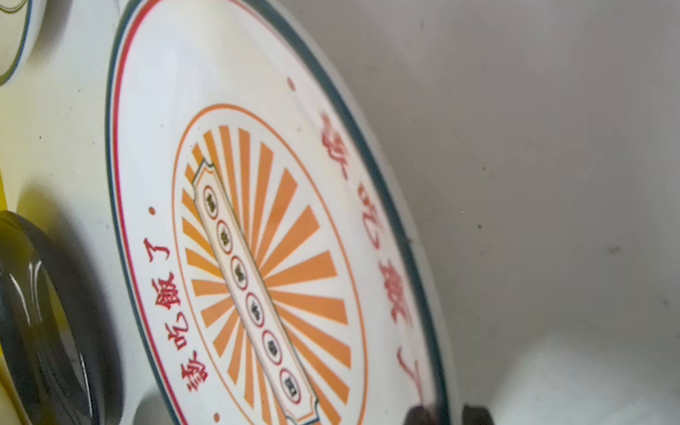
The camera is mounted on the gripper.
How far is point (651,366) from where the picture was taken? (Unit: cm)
8.1
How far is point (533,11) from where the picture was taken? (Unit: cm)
7.9
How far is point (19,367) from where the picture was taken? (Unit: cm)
36.9
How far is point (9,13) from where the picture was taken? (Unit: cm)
26.5
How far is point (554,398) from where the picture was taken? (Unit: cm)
9.8
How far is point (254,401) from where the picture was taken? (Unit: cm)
18.6
